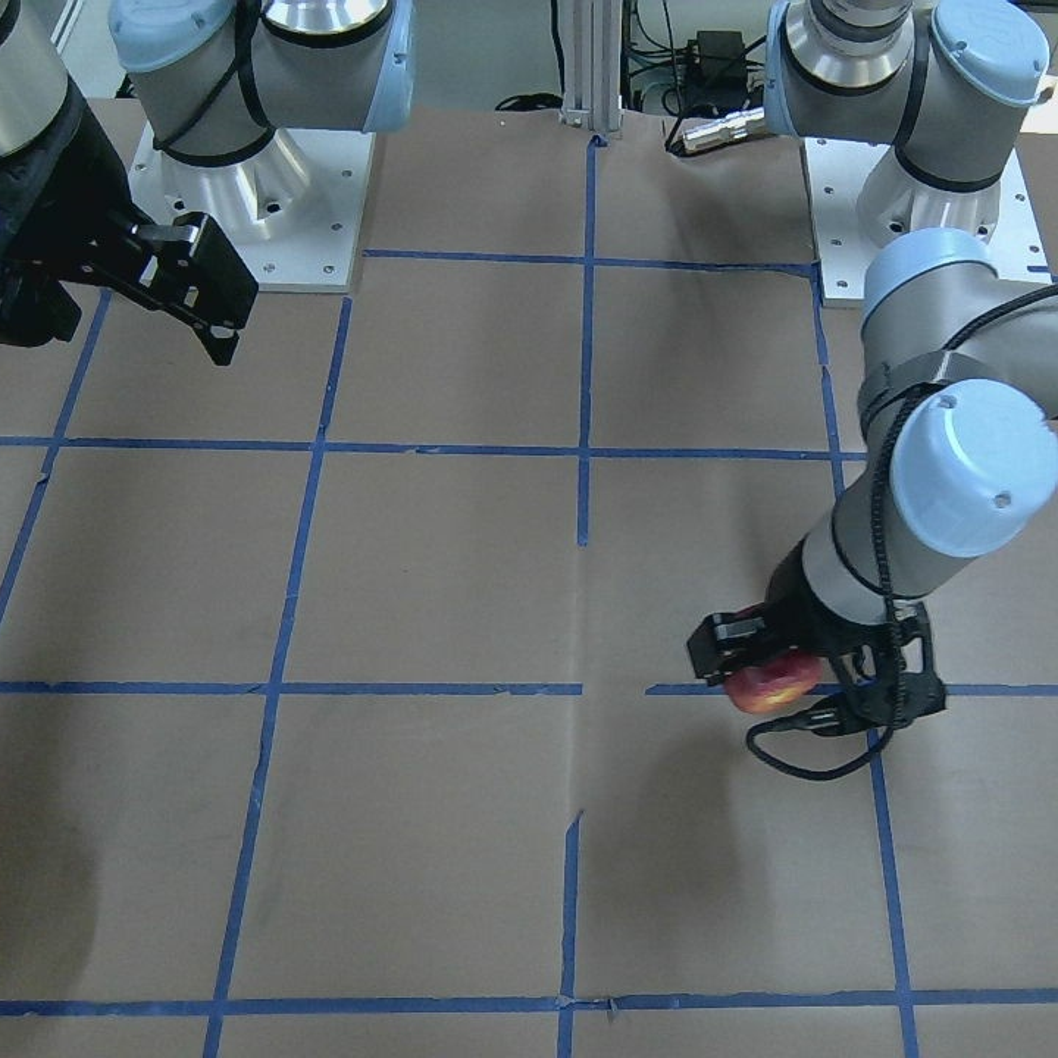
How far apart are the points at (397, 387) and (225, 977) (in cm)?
53.7
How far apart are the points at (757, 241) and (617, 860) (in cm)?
66.7
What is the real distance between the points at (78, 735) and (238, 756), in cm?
13.0
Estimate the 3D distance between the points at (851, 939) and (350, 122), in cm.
83.1
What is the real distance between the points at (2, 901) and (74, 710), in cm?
14.9
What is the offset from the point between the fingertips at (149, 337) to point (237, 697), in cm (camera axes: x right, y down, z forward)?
-5.7, 24.4, 25.8
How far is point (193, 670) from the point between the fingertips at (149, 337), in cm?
36.0
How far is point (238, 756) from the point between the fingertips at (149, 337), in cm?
37.0
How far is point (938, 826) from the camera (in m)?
0.81
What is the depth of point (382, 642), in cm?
86.8
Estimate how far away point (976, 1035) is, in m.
0.74
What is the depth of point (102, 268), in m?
0.49
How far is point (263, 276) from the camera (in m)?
1.05
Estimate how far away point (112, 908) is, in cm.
75.1
